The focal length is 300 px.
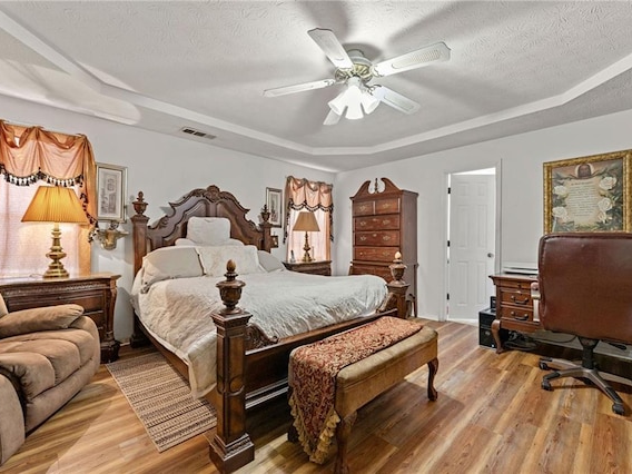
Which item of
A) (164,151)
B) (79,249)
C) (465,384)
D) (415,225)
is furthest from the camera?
(415,225)

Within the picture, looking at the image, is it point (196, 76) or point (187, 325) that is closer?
point (187, 325)

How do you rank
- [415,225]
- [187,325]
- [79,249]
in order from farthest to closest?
[415,225], [79,249], [187,325]

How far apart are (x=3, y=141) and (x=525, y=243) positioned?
17.9ft

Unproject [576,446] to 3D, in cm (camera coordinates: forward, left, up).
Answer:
(172, -152, -122)

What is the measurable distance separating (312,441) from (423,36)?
2.61 meters

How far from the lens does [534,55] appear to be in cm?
223

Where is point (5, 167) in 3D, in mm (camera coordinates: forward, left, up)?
(2717, 2759, 617)

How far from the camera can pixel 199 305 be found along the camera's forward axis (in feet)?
6.61

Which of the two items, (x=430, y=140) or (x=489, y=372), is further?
(x=430, y=140)

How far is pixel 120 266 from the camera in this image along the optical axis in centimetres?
339

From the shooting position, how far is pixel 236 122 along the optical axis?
359cm

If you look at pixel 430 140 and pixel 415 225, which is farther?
pixel 415 225

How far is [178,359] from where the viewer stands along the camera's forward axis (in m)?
2.15

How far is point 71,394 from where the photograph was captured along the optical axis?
2.11m

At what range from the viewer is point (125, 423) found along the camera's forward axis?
1.95m

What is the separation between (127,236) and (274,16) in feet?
9.24

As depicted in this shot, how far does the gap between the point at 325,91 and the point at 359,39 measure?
0.77 meters

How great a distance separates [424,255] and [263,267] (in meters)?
2.47

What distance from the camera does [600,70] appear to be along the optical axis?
95.3 inches

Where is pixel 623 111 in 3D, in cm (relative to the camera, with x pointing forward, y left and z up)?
(298, -311, 126)

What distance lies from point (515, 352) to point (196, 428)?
10.3ft

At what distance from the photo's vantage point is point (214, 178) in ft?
13.6
